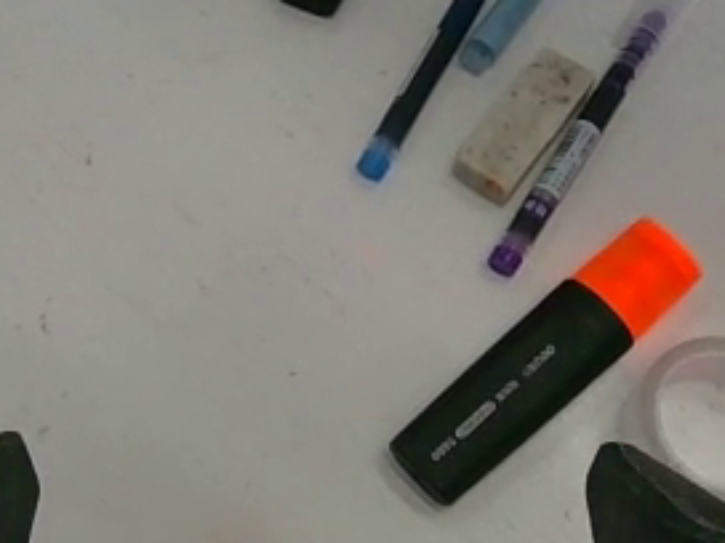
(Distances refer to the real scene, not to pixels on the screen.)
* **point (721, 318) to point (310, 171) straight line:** 13.4 cm.
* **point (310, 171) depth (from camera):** 33.3 cm.
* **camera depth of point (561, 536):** 28.3 cm.
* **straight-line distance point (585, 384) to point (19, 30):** 21.8 cm.
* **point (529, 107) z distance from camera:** 33.4 cm.
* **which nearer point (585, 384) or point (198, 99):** Point (585, 384).
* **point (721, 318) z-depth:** 31.6 cm.
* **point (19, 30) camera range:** 35.3 cm.
